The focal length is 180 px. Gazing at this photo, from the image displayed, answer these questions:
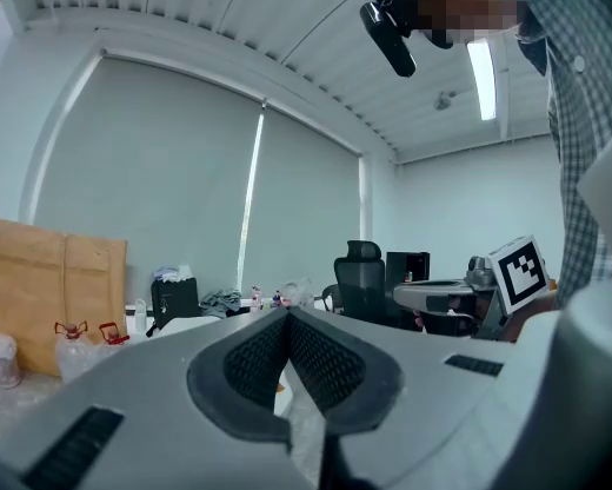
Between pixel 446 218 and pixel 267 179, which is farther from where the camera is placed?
pixel 446 218

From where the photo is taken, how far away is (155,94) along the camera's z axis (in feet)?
2.768

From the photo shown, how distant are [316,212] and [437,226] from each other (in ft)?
7.014

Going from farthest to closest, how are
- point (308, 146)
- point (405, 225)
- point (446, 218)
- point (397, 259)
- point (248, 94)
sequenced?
point (405, 225), point (446, 218), point (397, 259), point (308, 146), point (248, 94)

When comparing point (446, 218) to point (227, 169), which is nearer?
point (227, 169)

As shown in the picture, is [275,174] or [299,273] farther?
[299,273]

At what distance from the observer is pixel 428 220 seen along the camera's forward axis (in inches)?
107.90

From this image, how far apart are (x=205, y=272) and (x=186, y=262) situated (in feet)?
0.592

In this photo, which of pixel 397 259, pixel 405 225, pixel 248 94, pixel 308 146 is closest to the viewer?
pixel 248 94

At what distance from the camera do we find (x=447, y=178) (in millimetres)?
2477

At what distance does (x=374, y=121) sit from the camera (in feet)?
7.189

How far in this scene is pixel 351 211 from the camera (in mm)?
2502

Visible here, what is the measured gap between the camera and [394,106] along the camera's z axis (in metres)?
1.818

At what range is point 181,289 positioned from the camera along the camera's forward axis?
1123mm

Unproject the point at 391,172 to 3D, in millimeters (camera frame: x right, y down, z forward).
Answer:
(1563, -1261, 2928)

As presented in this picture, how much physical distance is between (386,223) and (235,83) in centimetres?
277.1

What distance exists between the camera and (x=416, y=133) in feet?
7.612

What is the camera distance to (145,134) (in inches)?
34.51

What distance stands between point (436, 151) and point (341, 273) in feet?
9.375

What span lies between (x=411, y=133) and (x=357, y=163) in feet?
3.445

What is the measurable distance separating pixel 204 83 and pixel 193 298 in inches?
75.40

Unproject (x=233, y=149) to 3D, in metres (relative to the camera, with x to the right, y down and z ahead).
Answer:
(-0.644, -0.864, 1.376)

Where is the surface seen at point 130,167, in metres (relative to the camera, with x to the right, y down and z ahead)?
(-1.275, -0.532, 0.853)
